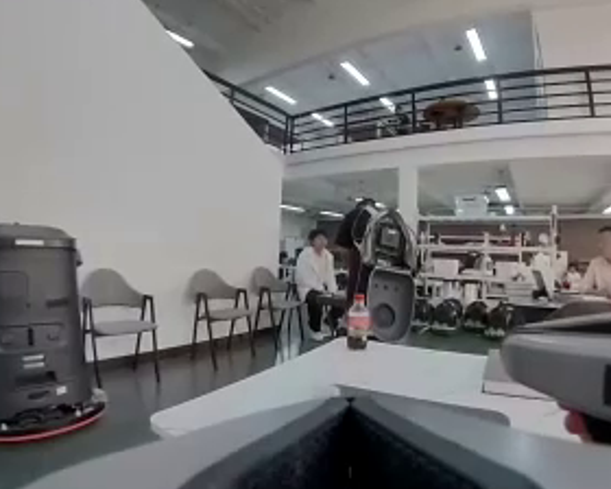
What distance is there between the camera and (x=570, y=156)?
3.168 metres

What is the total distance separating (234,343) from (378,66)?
21.084ft

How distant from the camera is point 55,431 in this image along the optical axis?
1317 mm

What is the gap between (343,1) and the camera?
17.261 feet

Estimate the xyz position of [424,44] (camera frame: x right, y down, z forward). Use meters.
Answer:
(2.295, -3.987, 5.666)

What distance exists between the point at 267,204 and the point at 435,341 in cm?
246.6

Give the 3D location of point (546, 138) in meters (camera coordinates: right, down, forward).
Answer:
(2.915, -1.303, 3.301)

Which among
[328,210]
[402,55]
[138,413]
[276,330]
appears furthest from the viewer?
[328,210]

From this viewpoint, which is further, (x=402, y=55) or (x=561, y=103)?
(x=402, y=55)

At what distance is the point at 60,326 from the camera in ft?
4.750

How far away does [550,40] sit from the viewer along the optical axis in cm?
357.1

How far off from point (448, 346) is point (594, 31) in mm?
4869

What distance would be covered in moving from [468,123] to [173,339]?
16.307 feet

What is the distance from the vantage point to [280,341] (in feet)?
11.390

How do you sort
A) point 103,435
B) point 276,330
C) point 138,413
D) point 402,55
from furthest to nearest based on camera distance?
point 402,55 → point 276,330 → point 138,413 → point 103,435

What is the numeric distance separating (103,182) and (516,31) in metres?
6.624

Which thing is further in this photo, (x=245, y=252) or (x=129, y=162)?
(x=245, y=252)

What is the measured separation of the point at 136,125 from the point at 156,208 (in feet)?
2.250

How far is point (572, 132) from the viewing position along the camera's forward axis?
10.132ft

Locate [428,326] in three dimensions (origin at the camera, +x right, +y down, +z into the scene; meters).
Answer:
(1.537, 1.040, 3.896)

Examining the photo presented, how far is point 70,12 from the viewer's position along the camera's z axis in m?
1.861

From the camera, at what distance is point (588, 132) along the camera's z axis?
2977 millimetres

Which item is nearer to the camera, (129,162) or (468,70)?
(129,162)
